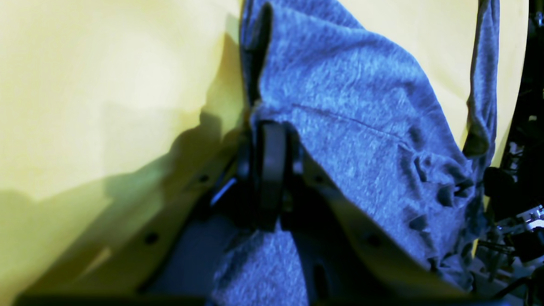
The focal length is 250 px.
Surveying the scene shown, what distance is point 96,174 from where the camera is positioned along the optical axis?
8.5 cm

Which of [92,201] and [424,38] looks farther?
[424,38]

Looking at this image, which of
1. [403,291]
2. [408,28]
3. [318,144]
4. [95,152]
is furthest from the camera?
[408,28]

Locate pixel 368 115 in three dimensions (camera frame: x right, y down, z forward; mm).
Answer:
(63, -24, 166)

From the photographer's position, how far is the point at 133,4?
3.26 inches

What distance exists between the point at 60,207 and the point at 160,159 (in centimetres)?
3.5

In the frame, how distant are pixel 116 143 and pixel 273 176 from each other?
0.056m

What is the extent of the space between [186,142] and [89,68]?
0.040 metres

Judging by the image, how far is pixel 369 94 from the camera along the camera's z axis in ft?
0.525

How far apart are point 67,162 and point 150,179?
0.087 feet

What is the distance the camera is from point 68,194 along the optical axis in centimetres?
8.1

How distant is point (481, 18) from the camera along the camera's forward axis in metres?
0.296

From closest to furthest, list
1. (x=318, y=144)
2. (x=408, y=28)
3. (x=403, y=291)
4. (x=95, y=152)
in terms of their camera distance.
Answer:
(x=403, y=291) → (x=95, y=152) → (x=318, y=144) → (x=408, y=28)

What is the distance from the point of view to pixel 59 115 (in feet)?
0.247

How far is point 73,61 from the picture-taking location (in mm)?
75

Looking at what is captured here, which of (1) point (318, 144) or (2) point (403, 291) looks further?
(1) point (318, 144)

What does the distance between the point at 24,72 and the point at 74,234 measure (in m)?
0.053

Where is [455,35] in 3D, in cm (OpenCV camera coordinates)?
(19.0, -12.2, 26.4)

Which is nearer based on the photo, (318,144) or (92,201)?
(92,201)

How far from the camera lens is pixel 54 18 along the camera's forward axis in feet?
0.233

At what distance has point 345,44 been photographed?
133mm

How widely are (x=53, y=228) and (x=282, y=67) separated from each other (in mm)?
105

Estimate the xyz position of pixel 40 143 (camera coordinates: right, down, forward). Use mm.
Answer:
(-69, -3, 73)
